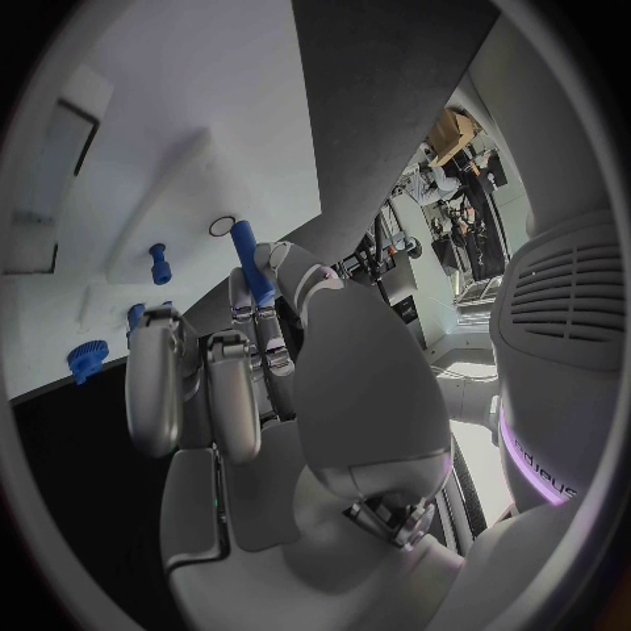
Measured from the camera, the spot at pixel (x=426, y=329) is 2936 millimeters away.
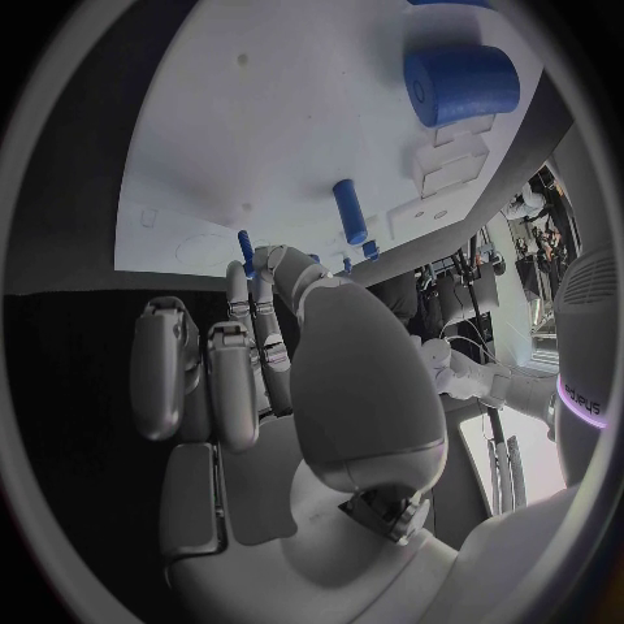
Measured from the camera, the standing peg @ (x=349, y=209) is 111 millimeters away.
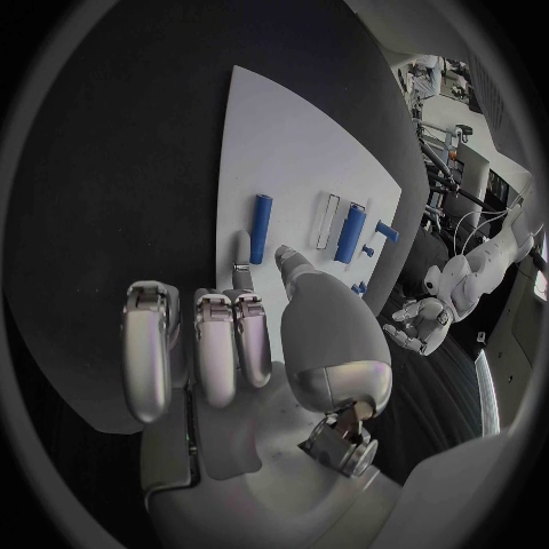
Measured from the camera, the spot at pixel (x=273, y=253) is 164 millimeters away.
